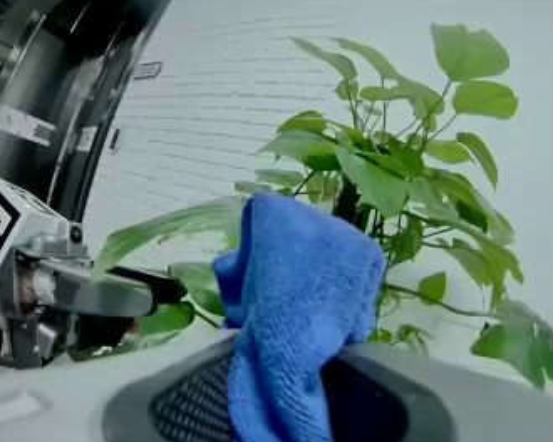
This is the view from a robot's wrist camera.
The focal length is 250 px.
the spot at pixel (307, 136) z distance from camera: 12.7 in
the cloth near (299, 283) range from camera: 3.3 in
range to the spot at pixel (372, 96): 13.3 in
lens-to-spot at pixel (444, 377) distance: 2.4 in
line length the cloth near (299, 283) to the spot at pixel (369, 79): 38.3 in
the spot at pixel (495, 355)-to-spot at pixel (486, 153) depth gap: 3.5 in
